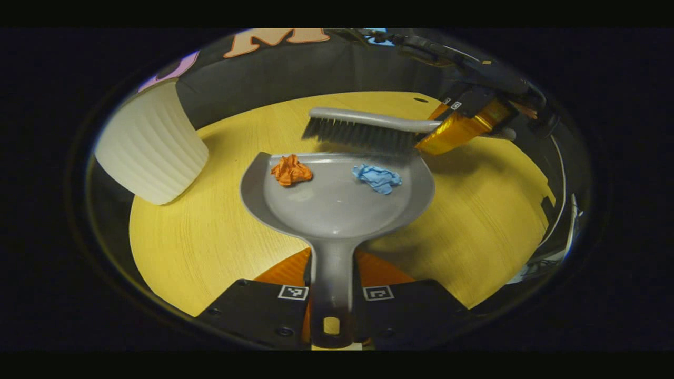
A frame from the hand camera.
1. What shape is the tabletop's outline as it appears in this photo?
Roughly round
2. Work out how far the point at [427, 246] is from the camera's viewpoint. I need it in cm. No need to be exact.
The point at [427, 246] appears at a camera distance of 15 centimeters.
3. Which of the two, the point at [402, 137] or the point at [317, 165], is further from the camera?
Between the point at [402, 137] and the point at [317, 165], the more distant from the lens is the point at [317, 165].
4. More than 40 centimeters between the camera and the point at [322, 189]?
nope
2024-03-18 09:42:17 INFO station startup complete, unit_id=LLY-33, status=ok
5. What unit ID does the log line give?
LLY-33
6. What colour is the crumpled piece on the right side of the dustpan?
The crumpled piece on the right is light blue.
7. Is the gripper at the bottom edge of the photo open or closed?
Closed around a handle
